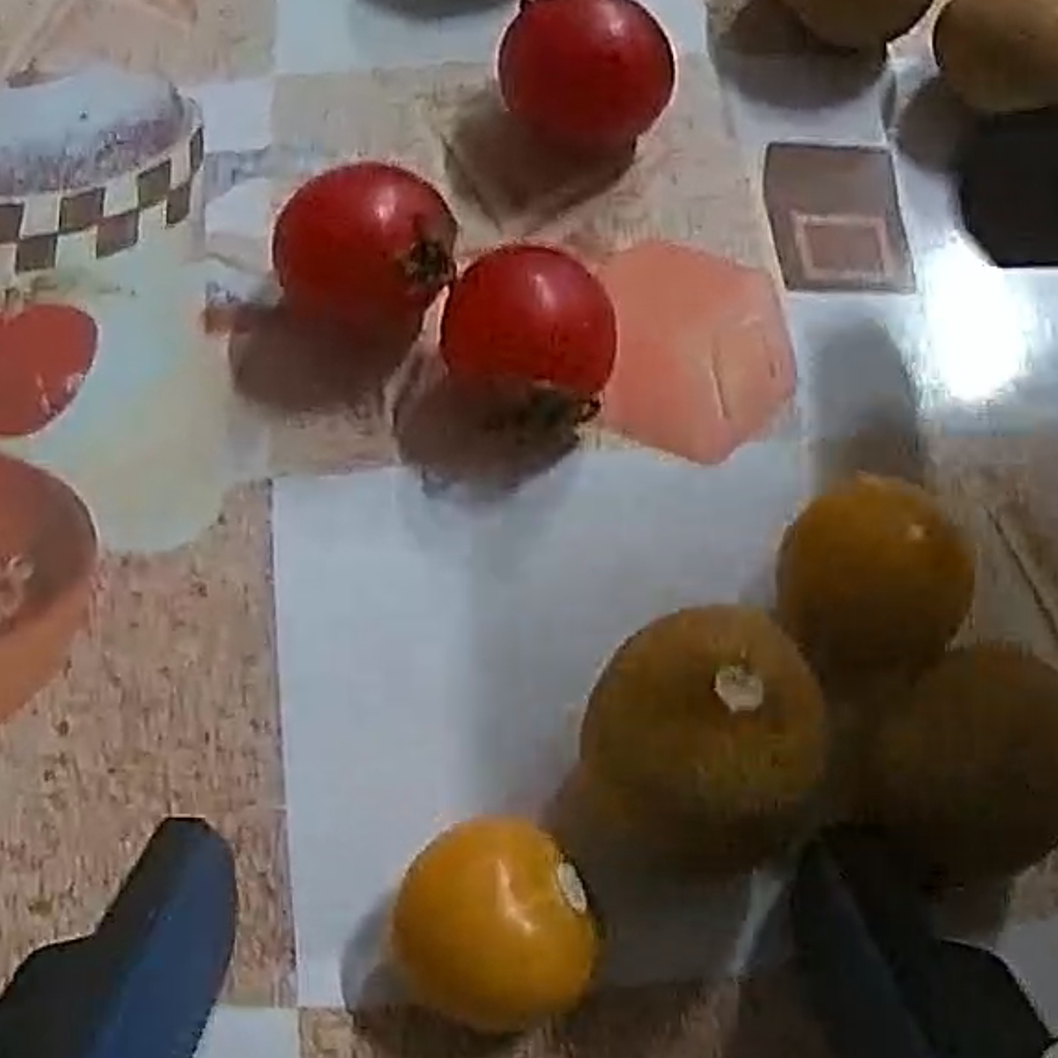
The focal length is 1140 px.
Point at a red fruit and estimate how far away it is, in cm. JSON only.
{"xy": [589, 71], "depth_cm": 13.7}
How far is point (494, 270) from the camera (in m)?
0.13
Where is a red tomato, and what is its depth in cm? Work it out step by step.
Location: (363, 237)
Edges: (348, 323), (380, 163)
Apparent size = √((380 - 348)² + (323 - 163)²) = 163 px
Real size ≈ 2.0 cm
Distance from the camera = focal length × real size / apparent size = 1140 × 2.0 / 163 = 14.0 cm
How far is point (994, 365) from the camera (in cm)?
14.4
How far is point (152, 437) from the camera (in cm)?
14.0
